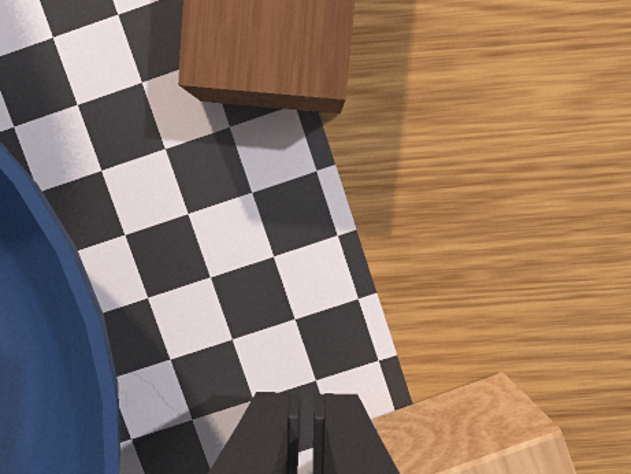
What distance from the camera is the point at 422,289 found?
0.533ft

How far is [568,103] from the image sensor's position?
0.16m

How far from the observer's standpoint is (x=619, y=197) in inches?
6.30

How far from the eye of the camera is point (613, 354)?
0.539 ft

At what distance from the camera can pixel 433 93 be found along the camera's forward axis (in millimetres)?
157

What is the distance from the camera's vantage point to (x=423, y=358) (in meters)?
0.16

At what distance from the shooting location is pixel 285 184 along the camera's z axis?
0.521 ft

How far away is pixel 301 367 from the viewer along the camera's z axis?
6.44 inches

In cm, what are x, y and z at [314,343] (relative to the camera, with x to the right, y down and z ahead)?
(0.0, 3.1, 16.3)

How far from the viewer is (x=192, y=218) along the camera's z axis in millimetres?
160

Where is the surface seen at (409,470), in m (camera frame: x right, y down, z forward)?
(0.022, 0.055, 0.130)
